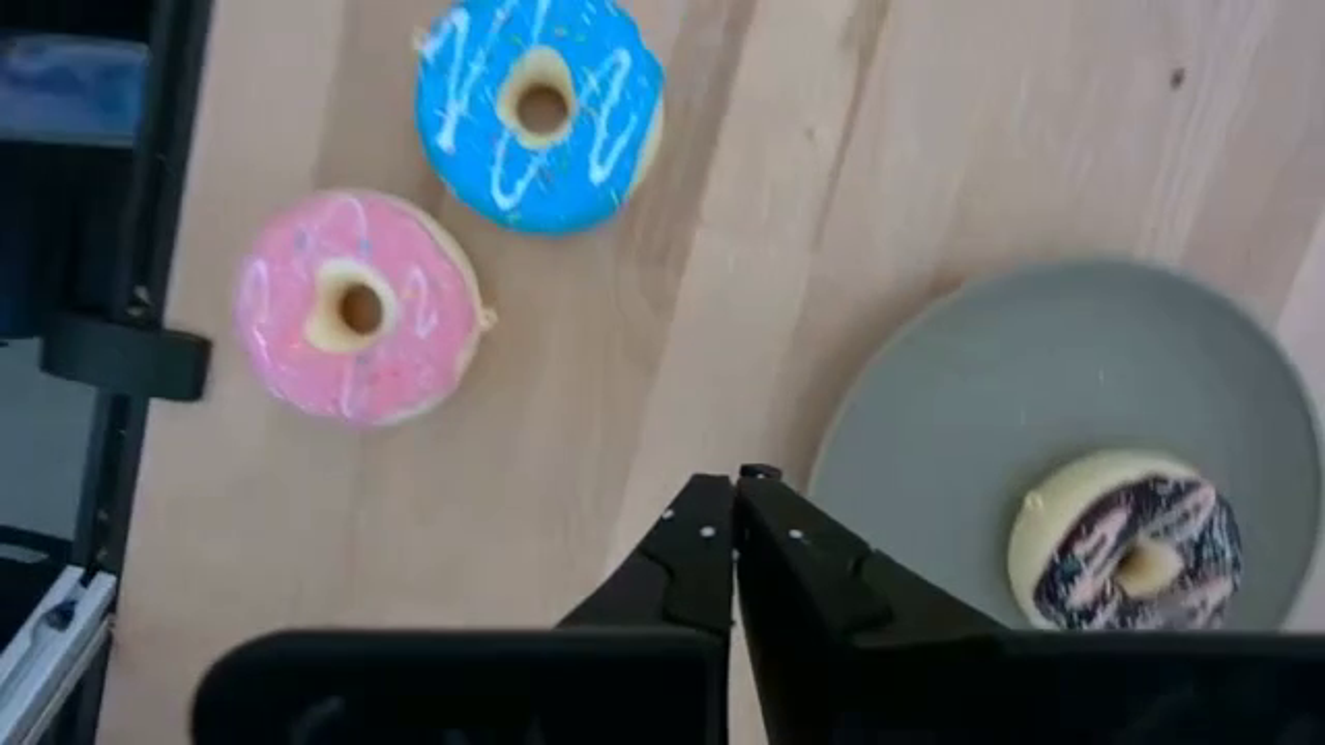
Ignore everything else; how wide is the pink donut at pixel (361, 317)?
A) 11.7 cm
B) 25.9 cm
C) 17.4 cm
D) 7.9 cm
Answer: D) 7.9 cm
Distance of the blue donut at pixel (545, 185) from the lens?
A) 10.4 cm
B) 21.9 cm
Answer: B) 21.9 cm
How much is the distance from the blue donut at pixel (545, 185) to the pink donut at pixel (361, 317)?
A) 8.5 cm
B) 5.3 cm
C) 13.8 cm
Answer: A) 8.5 cm
